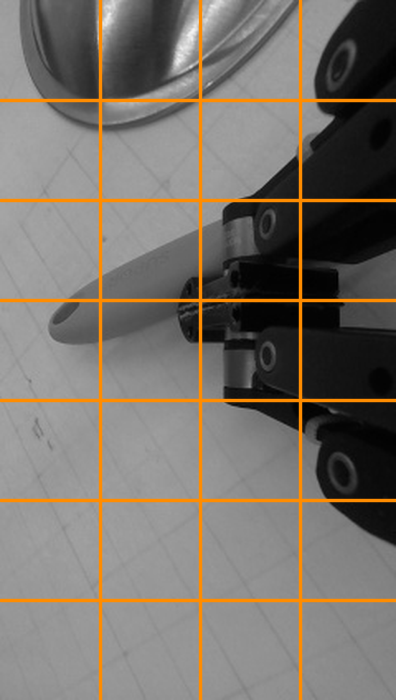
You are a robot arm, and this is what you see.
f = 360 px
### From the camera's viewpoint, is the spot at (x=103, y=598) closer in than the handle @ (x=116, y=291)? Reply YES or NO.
NO

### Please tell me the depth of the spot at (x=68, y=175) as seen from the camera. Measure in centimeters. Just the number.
14.6

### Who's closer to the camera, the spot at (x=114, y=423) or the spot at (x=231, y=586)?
spot at (x=231, y=586)

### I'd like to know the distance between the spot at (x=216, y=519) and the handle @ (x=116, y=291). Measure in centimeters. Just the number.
7.5

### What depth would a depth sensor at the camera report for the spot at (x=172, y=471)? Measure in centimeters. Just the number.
11.9

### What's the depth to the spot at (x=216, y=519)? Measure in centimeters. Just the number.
11.1

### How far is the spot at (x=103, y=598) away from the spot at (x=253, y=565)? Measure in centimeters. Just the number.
6.3

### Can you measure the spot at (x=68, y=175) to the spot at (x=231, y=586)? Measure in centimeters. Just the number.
16.1

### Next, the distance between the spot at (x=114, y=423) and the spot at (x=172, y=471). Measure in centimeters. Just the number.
2.8

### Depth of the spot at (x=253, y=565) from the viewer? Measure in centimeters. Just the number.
10.5

